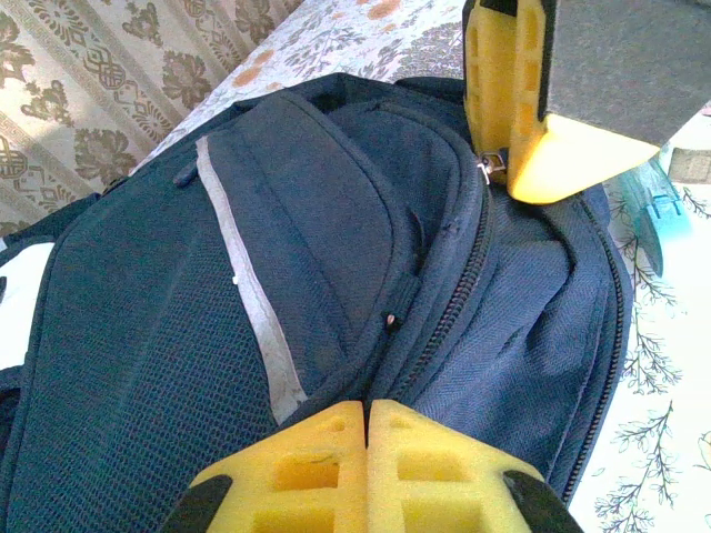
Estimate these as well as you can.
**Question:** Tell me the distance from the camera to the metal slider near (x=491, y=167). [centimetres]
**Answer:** 14.5

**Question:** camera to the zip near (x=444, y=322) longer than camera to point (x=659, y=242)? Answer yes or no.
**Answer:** No.

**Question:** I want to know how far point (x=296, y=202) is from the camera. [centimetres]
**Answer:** 15.2

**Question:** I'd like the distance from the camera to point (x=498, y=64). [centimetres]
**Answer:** 15.4

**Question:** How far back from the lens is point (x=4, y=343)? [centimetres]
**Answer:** 19.8

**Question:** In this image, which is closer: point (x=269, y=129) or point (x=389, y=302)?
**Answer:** point (x=389, y=302)

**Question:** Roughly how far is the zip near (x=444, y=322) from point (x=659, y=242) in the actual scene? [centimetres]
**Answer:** 14.5

